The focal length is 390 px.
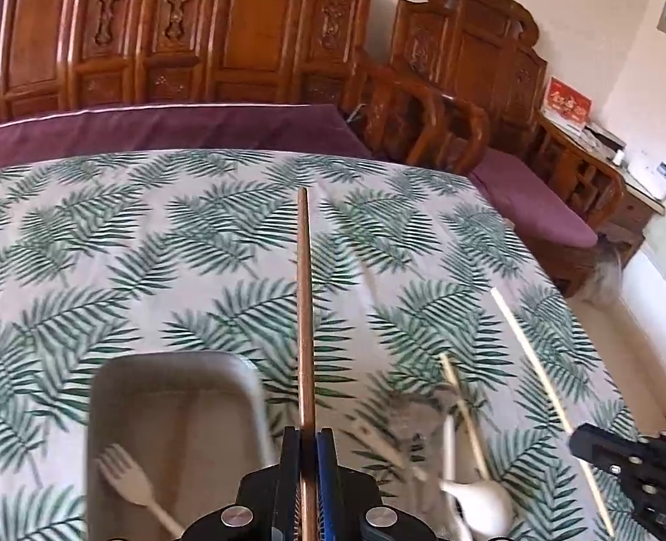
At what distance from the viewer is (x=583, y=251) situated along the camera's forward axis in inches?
43.96

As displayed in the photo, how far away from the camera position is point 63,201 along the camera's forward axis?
0.443 metres

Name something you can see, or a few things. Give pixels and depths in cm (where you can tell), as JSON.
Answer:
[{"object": "dark chopstick", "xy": [304, 317]}, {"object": "grey tray", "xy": [175, 368], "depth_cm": 27.0}]

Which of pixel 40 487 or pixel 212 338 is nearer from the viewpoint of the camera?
pixel 40 487

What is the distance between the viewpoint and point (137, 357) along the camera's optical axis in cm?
25.2

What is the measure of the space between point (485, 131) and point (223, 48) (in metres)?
0.797

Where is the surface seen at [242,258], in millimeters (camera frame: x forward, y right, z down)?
(433, -100, -15)

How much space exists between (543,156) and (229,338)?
152.8 centimetres

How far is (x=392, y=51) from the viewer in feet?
3.951

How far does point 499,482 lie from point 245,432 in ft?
0.769

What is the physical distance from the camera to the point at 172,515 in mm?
216

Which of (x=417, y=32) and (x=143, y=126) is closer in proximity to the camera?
(x=143, y=126)

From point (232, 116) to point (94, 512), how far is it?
104.6cm

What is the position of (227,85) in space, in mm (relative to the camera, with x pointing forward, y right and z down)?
(1112, -316, -594)

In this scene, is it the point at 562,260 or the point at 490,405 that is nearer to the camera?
the point at 490,405

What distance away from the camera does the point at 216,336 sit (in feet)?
1.128

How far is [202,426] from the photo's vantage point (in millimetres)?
275

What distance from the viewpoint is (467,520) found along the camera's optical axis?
0.849ft
